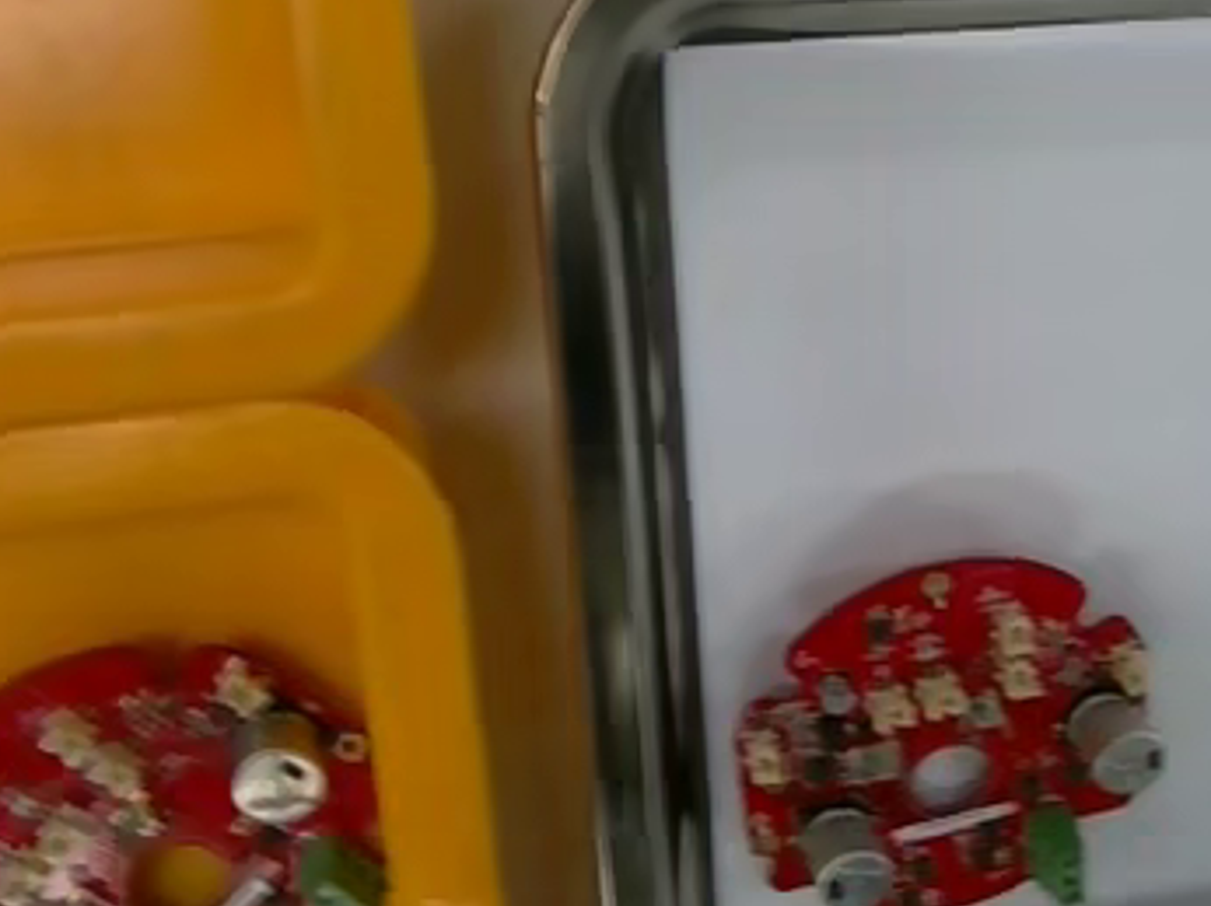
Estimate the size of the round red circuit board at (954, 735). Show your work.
Physical size ≈ 8.4 cm
Opposite edges: (740, 753), (1141, 720)
Size in the image = √((1141 − 740)² + (753 − 720)²) = 402 px
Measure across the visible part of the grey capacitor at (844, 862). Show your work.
Physical size ≈ 1.7 cm
Opposite edges: (812, 879), (884, 843)
Size in the image = √((884 − 812)² + (879 − 843)²) = 80 px
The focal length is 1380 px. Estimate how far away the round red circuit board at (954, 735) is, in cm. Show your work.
Distance = focal length × physical size ÷ size in the image = 1380 × 8.4 ÷ 402 = 28.8 cm
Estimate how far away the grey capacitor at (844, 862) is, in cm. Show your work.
Distance = focal length × physical size ÷ size in the image = 1380 × 1.7 ÷ 80 = 29.3 cm
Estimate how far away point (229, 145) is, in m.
0.26
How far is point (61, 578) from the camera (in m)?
0.26
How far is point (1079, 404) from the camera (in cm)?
29.5
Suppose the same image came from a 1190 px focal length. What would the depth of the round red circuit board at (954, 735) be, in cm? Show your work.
Distance = focal length × physical size ÷ size in the image = 1190 × 8.4 ÷ 402 = 24.9 cm
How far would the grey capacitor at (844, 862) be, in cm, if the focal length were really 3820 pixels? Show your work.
Distance = focal length × physical size ÷ size in the image = 3820 × 1.7 ÷ 80 = 81.2 cm
